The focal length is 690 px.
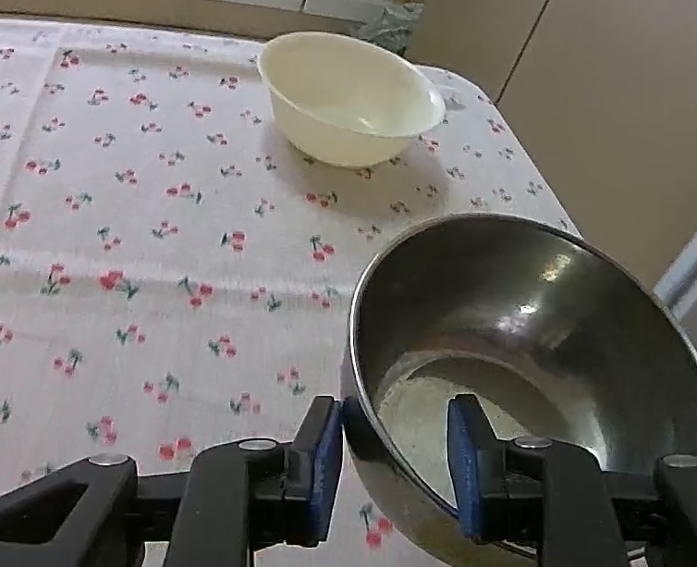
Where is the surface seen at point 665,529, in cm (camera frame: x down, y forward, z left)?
(3.5, 8.6, -4.3)

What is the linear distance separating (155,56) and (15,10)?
3.738 ft

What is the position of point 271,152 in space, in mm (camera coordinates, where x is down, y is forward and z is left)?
(-67, 357, 40)

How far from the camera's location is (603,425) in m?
0.169

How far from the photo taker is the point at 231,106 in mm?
374

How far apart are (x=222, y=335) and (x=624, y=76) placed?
1.828ft

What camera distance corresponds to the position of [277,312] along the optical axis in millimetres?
280

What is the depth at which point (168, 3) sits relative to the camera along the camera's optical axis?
134.1cm

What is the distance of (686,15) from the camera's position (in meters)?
0.557

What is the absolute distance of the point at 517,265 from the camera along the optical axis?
17.4 centimetres

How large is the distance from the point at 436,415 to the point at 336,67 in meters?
0.274

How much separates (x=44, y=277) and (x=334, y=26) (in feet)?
4.431

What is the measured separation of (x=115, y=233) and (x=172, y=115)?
97 mm

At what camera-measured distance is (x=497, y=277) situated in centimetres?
17.5

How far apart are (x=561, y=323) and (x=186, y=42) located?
32.1 centimetres

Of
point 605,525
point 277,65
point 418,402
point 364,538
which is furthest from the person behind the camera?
point 277,65

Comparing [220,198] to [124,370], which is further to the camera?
[220,198]

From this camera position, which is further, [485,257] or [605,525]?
[485,257]

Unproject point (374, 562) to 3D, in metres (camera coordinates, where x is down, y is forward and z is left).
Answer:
(0.090, 0.213, -0.007)

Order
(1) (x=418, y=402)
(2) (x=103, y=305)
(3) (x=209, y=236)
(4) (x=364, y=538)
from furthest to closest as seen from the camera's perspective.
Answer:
(3) (x=209, y=236), (2) (x=103, y=305), (4) (x=364, y=538), (1) (x=418, y=402)

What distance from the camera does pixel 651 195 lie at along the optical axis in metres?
0.609

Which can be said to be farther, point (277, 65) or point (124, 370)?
point (277, 65)

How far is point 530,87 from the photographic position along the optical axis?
834mm
